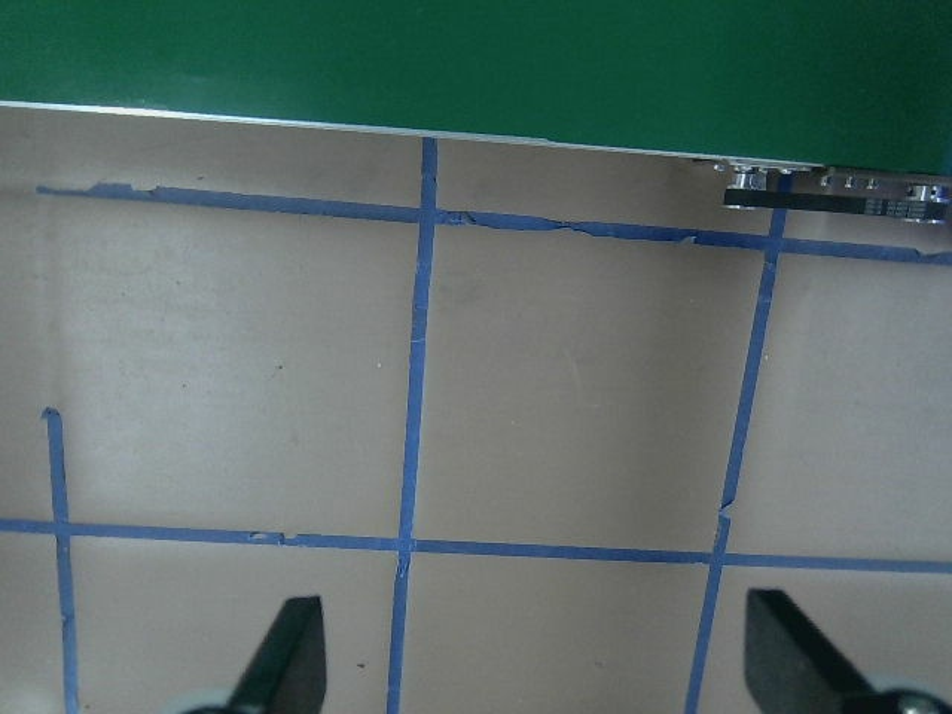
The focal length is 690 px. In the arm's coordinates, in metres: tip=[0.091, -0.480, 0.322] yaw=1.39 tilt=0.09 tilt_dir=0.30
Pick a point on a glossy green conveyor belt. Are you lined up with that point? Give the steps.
Glossy green conveyor belt: pixel (835, 82)
Where the gripper would land: (477, 360)
Error right in the image ≈ 0.199 m
Error up in the image ≈ 0.167 m
Image right, in the arm's axes = (cos(yaw), sin(yaw)) = (cos(1.39), sin(1.39)) = (0.180, 0.984)
Image up, in the arm's axes = (-sin(yaw), cos(yaw)) = (-0.984, 0.180)
Move = error right × image right + error up × image up = 0.199 × (0.180, 0.984) + 0.167 × (-0.984, 0.180) = (-0.129, 0.226) m
New position = tip + move = (0.091, -0.480) + (-0.129, 0.226) = (-0.038, -0.254) m
Distance to move = √((-0.129)² + 0.226²) = 0.260 m
Lined up (within 0.02 m)? 0.260 ≥ 0.02, so no
